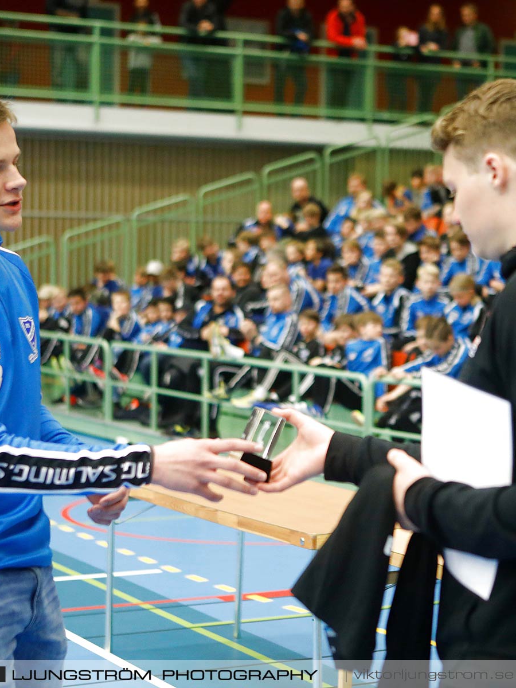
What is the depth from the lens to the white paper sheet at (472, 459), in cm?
170.5
